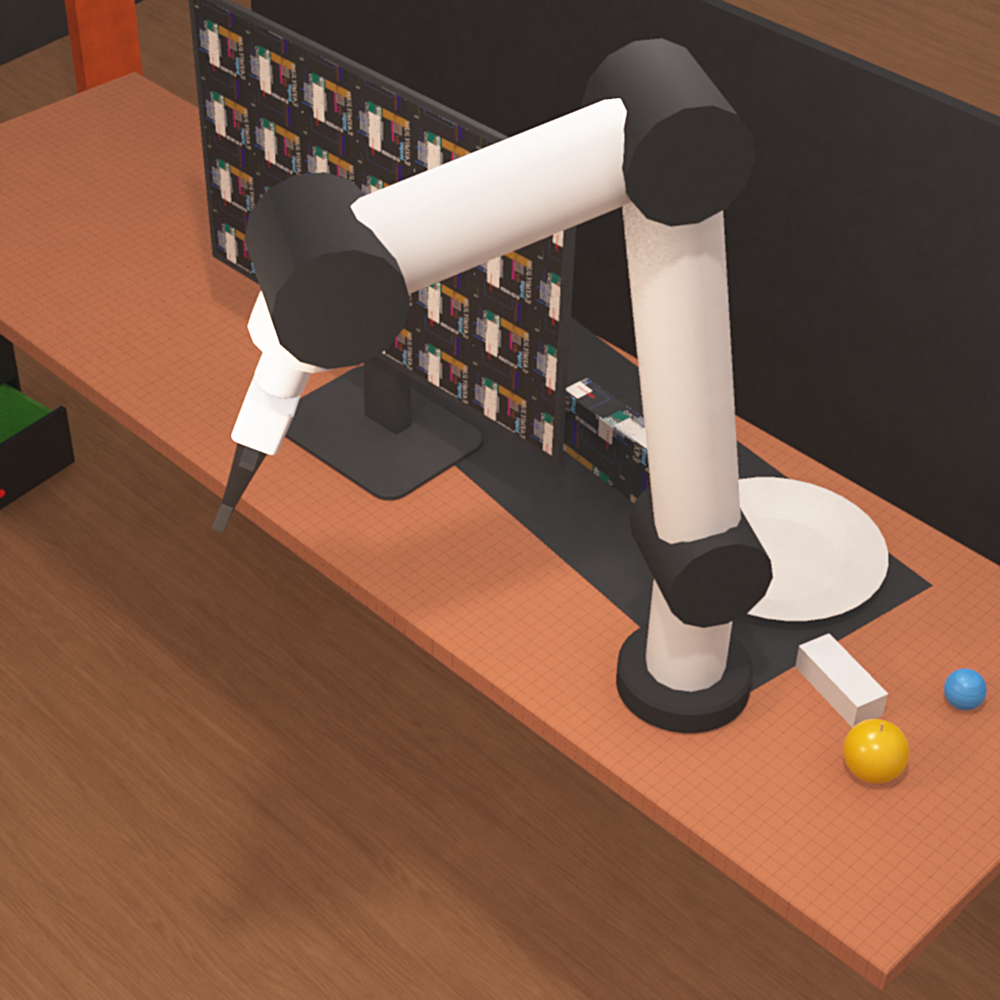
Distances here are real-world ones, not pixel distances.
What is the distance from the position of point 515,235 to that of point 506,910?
1409mm

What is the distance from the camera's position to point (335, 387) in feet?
7.39

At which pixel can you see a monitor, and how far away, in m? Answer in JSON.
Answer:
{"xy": [452, 324], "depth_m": 1.985}

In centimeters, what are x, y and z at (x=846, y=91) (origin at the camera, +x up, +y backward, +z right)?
(49.5, -221.3, 42.0)

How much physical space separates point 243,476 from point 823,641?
2.258 ft

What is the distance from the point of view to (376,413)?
2192 mm

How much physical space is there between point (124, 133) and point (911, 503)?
1282 mm

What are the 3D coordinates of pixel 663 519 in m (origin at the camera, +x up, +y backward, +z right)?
(-0.018, -1.708, 0.153)

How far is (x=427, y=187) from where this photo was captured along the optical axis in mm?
1385

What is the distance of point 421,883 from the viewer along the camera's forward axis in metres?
2.61

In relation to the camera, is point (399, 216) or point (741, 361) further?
point (741, 361)

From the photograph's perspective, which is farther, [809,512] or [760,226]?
[760,226]

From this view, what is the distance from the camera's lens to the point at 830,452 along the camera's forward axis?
8.254 ft

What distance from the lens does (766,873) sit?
170.8 centimetres

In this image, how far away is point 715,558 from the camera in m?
1.70

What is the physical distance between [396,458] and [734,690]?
0.53 metres

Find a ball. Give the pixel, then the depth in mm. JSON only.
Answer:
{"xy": [965, 689], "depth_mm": 1846}

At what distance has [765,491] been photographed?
6.916 feet
